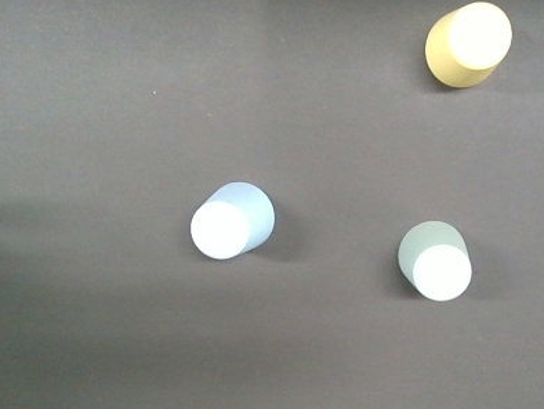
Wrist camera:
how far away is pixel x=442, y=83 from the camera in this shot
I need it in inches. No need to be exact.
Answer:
Looks like 22 inches.
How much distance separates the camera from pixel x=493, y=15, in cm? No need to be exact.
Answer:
It's 46 centimeters away.
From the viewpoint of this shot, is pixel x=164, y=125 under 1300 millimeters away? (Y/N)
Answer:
Y
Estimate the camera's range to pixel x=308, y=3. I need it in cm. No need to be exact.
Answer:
Close to 57 centimeters.
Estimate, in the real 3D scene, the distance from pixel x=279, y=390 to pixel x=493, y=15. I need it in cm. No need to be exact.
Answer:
That's roughly 46 centimeters.
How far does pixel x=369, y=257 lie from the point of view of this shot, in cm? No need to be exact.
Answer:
I'd say 59 centimeters.
